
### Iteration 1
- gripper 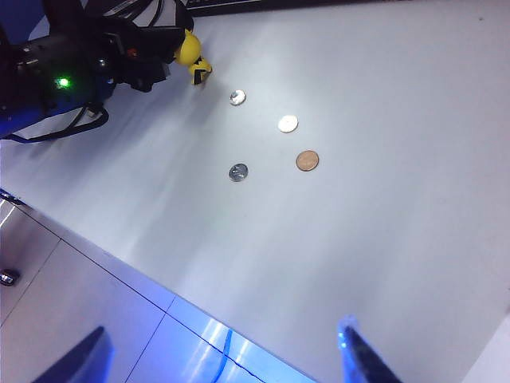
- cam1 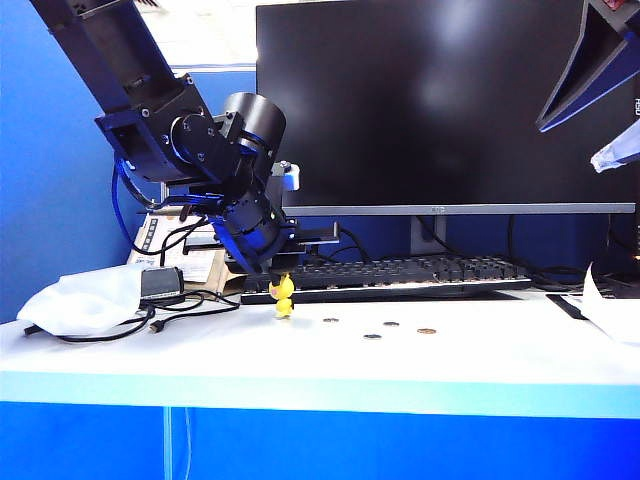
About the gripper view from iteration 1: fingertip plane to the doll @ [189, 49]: 0.330 metres.

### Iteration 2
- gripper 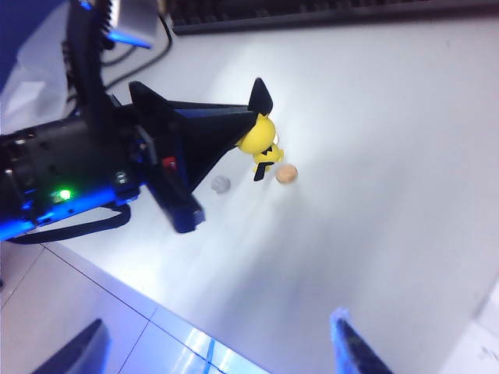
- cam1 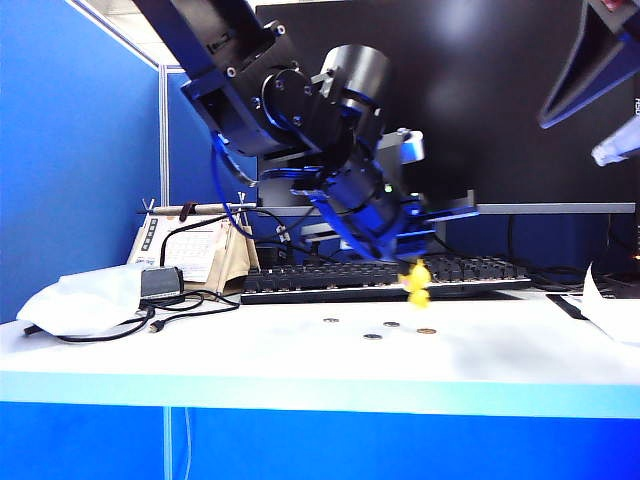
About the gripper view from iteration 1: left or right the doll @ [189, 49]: Left.
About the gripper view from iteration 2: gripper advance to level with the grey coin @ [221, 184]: 0.229 metres.
